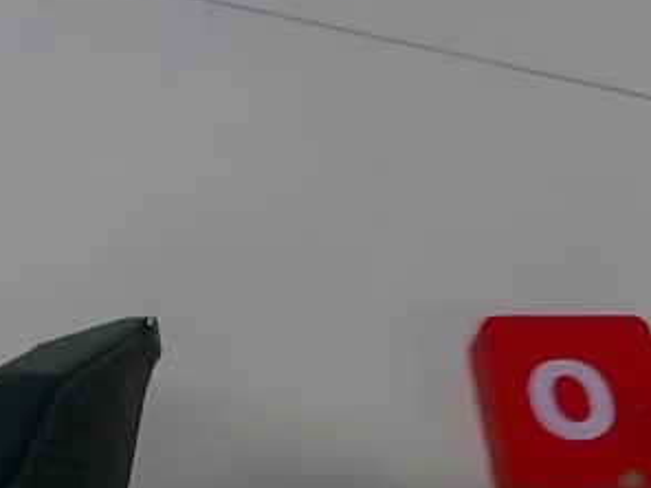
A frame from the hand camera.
Which is the more distant of the point at (489, 462) and the point at (381, 71)?
The point at (381, 71)

The point at (537, 330) vs the point at (548, 93), which is nearer the lens?
The point at (537, 330)

In this photo, does the point at (438, 401) lie less than 300 millimetres from the point the shot was taken from? Yes or no?
Yes

What's the distance to the point at (498, 442) from the camera position? Roughly is fine. Don't use digits.
One hundred forty-nine millimetres

Estimate the distance from the camera to the point at (454, 337). Roughly is fine. Don't use digits.
One hundred seventy-two millimetres

What is the distance between the point at (498, 442) and the point at (548, 93), measured point to point? Roughly is fine. Don't use digits.
One hundred eleven millimetres

distance the point at (489, 462) and the point at (438, 401)
Roughly is fine. Don't use digits.
Fifteen millimetres

